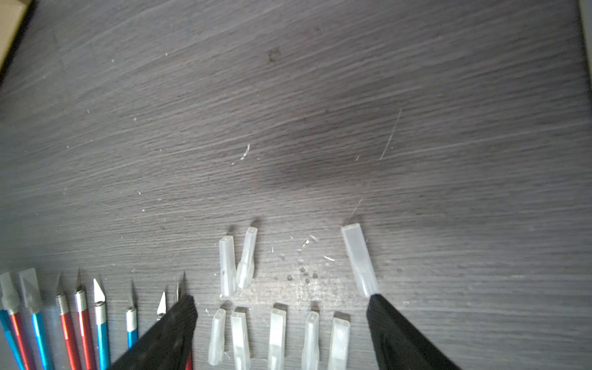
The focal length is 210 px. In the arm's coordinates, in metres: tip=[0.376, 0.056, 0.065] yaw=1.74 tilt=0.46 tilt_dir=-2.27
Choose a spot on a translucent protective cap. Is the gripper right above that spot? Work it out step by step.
Translucent protective cap: pixel (364, 275)
Where the gripper would land: (311, 255)
Offset right in the image ≈ 0.036 m
Offset up in the image ≈ -0.008 m
Image right, in the arm's axes = (cos(yaw), sin(yaw)) = (cos(1.74), sin(1.74)) = (-0.168, 0.986)
Image up, in the arm's axes = (-sin(yaw), cos(yaw)) = (-0.986, -0.168)
Move = offset right · image right + offset up · image up = 0.036 · (-0.168, 0.986) + (-0.008) · (-0.986, -0.168) = (0.002, 0.037) m
Target = tip + move = (0.376, 0.056) + (0.002, 0.037) = (0.378, 0.093) m
Length of the move = √(0.002² + 0.037²) = 0.037 m
Lined up (within 0.02 m)? 0.037 ≥ 0.02, so no
